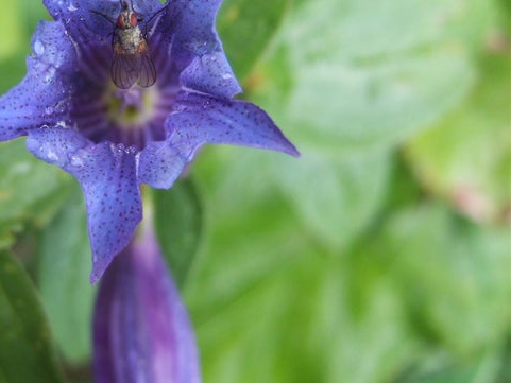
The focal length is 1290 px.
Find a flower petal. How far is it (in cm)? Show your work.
Location: (206, 129)
Edges: (140, 155), (268, 117)
Apparent size = sqrt((268 - 140)^2 + (155 - 117)^2) = 134 px
Physical size: about 1.2 cm
Distance = focal length * physical size / apparent size = 1290 * 1.2 / 134 = 11.6 cm
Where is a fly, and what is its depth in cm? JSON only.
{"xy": [131, 51], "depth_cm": 12.0}
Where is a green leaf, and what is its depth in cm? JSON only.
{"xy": [377, 55], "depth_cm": 18.4}
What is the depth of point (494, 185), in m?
0.206
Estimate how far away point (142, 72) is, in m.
0.123
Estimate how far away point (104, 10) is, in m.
0.118
